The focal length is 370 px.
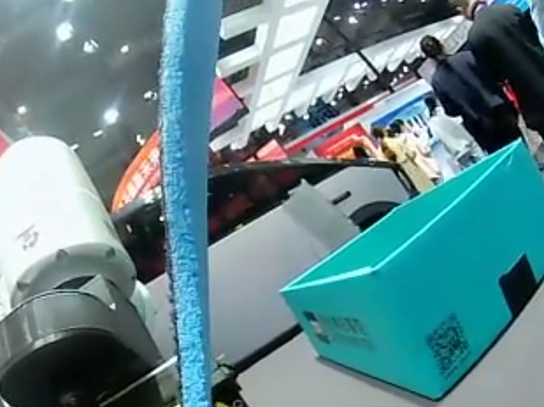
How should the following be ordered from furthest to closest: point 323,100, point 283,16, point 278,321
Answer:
point 323,100, point 283,16, point 278,321

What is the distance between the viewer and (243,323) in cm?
245.5

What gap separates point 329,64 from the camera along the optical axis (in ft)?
28.372

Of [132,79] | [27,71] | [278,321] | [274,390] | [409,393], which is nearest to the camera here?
[409,393]

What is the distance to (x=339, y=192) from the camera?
2862 millimetres

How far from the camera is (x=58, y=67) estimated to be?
5.138m

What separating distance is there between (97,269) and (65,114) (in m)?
6.818

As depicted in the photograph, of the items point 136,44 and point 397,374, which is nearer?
point 397,374

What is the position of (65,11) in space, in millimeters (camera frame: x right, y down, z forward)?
(-2915, -3160, 4582)

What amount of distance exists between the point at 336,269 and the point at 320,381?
220 millimetres

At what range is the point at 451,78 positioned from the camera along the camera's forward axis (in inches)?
97.48

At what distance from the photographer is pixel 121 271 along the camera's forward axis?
0.236 m

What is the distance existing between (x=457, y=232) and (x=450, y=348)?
0.348 feet

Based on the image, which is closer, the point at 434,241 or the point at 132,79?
the point at 434,241

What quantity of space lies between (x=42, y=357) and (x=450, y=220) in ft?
1.110

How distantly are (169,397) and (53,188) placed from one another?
182mm

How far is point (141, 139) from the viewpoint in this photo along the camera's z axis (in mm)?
7160

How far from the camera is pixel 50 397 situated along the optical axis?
0.450 ft

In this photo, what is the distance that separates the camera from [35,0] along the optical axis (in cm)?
412.6

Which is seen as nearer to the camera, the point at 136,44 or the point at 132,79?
the point at 136,44

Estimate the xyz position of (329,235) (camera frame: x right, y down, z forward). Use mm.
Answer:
(131, 71, 844)

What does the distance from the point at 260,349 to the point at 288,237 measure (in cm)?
82.0

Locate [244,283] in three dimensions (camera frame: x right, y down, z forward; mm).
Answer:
(-184, 549, 2524)
